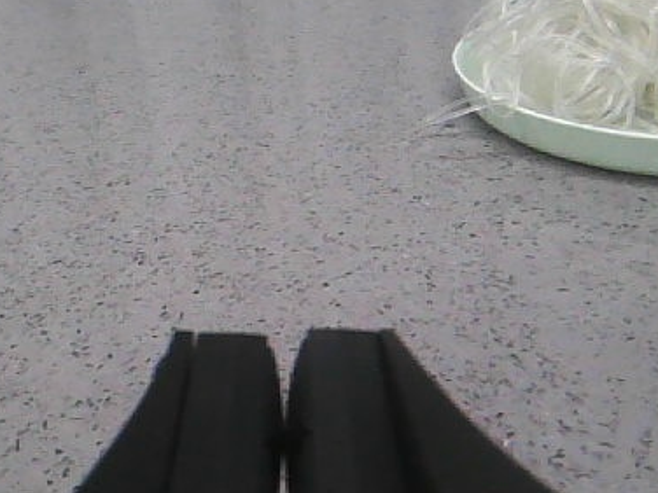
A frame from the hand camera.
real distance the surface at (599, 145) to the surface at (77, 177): 20.5 cm
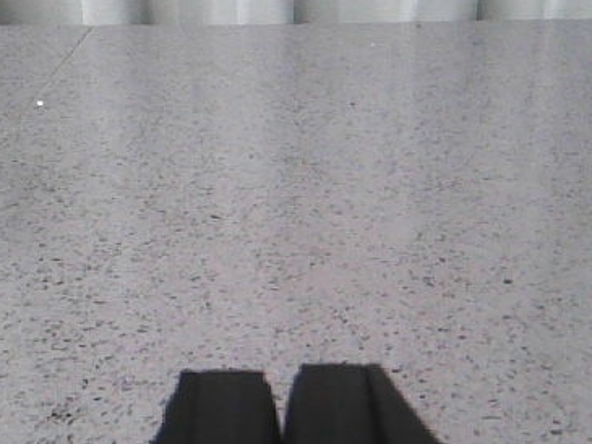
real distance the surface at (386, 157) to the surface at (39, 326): 20.4 cm
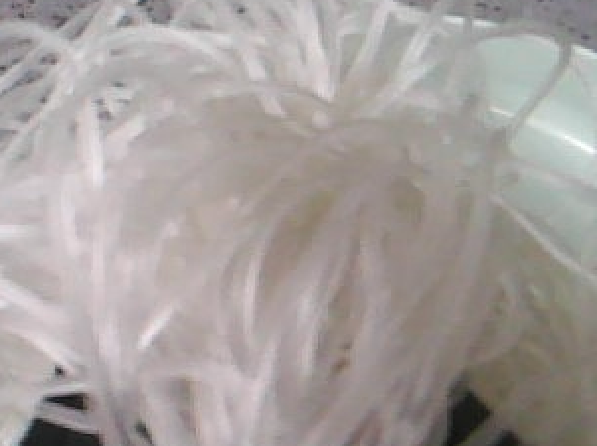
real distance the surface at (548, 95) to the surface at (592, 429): 7.1 cm
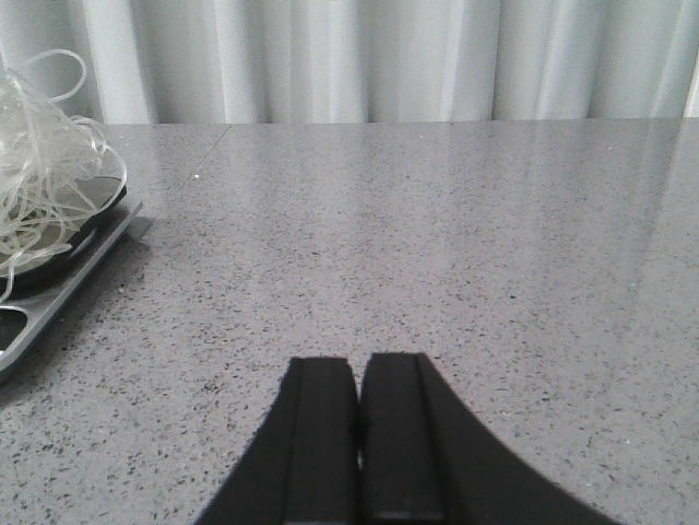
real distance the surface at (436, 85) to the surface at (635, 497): 55.8 cm
